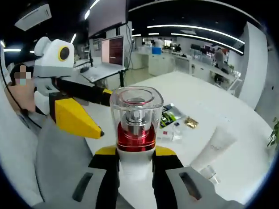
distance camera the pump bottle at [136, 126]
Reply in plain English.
The pump bottle at [136, 126] has a depth from the camera of 0.07 meters.
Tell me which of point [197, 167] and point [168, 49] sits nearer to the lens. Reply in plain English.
Measured from the camera, the closer of point [197, 167] and point [168, 49] is point [197, 167].
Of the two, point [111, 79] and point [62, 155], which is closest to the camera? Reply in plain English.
Between point [111, 79] and point [62, 155], the lens is nearest to point [62, 155].
